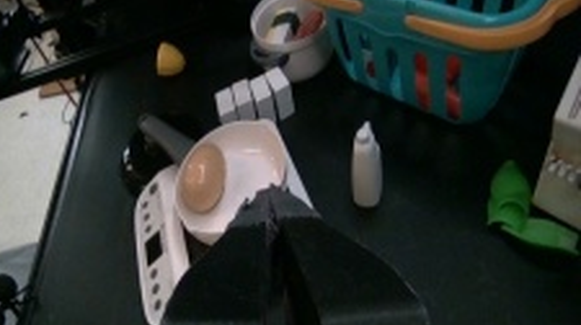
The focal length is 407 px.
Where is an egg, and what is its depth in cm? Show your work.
Location: (205, 171)
Endpoints: (179, 177), (225, 177)
Span in pixels = 225 - 179 = 46 px
Real span ~ 4.6 cm
Distance = focal length * real span / span in pixels = 407 * 4.6 / 46 = 40.7 cm
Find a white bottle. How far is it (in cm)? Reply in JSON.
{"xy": [368, 166], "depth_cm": 37.9}
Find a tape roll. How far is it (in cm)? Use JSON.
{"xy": [290, 19], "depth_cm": 53.9}
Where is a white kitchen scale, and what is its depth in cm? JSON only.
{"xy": [174, 253], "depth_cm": 38.9}
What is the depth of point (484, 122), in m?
0.430
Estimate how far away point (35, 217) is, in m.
1.459
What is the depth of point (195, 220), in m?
0.383
